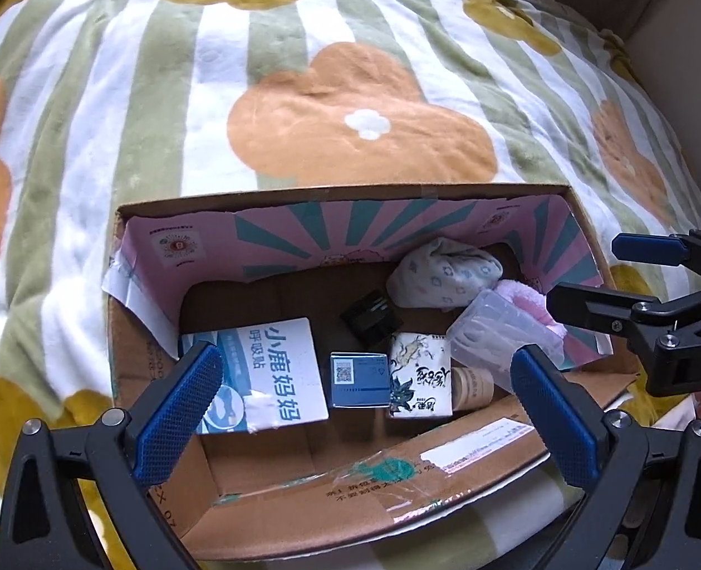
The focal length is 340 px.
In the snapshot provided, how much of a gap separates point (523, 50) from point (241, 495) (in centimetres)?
73.6

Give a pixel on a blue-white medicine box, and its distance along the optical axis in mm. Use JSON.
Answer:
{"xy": [273, 375], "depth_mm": 202}

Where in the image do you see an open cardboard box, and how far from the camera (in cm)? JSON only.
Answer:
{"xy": [368, 498], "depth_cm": 15.3}

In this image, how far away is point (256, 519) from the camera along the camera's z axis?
146 mm

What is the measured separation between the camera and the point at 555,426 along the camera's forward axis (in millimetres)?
78

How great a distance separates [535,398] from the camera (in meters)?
0.092

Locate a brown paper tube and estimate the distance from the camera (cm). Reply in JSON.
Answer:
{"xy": [474, 386], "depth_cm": 23.3}

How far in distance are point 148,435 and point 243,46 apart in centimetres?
41.2

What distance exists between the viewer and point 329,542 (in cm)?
12.0

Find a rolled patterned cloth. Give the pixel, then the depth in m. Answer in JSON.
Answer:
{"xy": [446, 272], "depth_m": 0.229}

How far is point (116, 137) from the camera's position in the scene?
261mm

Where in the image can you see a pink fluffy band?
(529, 300)

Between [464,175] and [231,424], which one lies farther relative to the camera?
[464,175]

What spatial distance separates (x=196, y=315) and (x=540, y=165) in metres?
0.389

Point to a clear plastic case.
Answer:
(501, 336)

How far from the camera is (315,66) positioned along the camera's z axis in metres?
0.342

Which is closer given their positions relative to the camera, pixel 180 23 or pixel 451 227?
pixel 451 227

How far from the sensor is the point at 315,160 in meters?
0.294

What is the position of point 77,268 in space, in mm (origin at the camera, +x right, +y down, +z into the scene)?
(-239, -6, 229)

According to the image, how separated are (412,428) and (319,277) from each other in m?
0.135

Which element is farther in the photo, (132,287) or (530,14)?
(530,14)

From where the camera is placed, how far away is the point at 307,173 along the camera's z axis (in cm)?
28.7

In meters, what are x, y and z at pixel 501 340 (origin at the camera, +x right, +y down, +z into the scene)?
(0.107, 0.042, 0.228)
